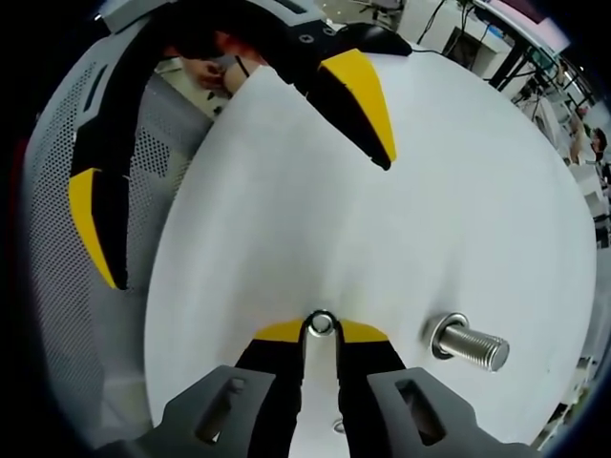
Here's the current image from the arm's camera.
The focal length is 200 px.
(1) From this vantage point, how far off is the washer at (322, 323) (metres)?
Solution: 0.122 metres
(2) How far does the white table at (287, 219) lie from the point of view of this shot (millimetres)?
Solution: 137 millimetres
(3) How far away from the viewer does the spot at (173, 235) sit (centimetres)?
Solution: 13.7 centimetres
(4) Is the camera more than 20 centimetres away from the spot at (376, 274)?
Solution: nope
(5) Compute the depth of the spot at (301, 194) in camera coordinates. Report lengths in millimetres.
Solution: 140 millimetres
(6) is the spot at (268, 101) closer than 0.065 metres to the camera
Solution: nope
